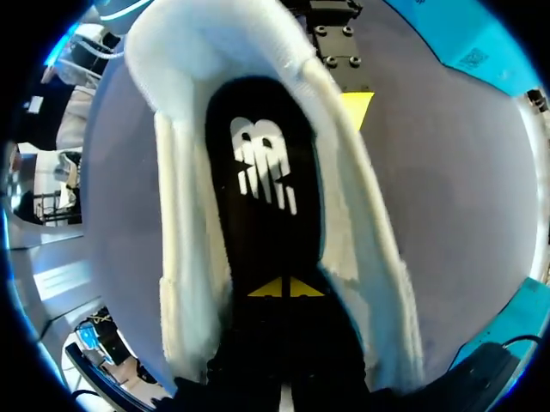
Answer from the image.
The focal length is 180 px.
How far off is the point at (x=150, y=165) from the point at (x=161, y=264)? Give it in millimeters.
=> 105
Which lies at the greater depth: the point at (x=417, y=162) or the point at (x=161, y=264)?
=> point at (x=161, y=264)
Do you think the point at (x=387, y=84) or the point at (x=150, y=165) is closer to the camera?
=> point at (x=387, y=84)
